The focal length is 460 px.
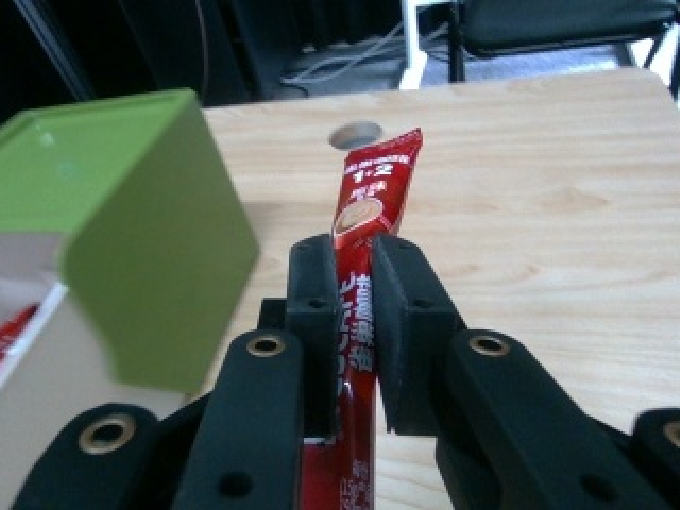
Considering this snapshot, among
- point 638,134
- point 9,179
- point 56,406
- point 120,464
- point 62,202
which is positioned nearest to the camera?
point 120,464

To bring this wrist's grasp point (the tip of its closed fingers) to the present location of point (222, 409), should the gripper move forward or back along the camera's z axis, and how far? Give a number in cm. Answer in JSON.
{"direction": "back", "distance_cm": 5.5}

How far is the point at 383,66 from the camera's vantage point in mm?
1921

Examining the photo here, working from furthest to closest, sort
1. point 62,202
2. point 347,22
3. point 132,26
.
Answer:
1. point 347,22
2. point 132,26
3. point 62,202

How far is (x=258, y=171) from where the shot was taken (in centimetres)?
42.6

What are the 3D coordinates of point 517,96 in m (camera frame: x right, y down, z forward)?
(0.159, -0.142, 0.426)

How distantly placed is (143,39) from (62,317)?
5.071ft

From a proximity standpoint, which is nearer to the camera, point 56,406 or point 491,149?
point 56,406

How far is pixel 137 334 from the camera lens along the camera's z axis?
208 mm

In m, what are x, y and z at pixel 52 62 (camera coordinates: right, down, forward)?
(-0.903, -0.604, 1.376)

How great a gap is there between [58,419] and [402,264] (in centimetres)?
15.7

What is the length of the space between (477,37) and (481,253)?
810mm

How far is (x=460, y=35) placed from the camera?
0.99 metres

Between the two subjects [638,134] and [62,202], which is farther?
[638,134]

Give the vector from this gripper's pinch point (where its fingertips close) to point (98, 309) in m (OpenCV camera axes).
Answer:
(-0.101, 0.016, 0.072)

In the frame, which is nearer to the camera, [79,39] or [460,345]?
[460,345]

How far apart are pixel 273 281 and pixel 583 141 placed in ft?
0.84

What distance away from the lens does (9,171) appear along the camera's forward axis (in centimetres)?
23.9

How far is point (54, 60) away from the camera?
1.38 m

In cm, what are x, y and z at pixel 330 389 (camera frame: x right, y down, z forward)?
(-0.2, 2.3, 7.9)

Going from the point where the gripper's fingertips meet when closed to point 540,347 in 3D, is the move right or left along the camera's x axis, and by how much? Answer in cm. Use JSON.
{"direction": "right", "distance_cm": 10.3}

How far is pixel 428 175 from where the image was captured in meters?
0.37

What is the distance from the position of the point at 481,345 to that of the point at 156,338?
0.614 feet

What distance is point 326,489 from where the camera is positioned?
0.08 m

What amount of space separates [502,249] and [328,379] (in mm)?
243

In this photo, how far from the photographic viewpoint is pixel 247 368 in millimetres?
66

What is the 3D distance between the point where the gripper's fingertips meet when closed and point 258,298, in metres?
0.20
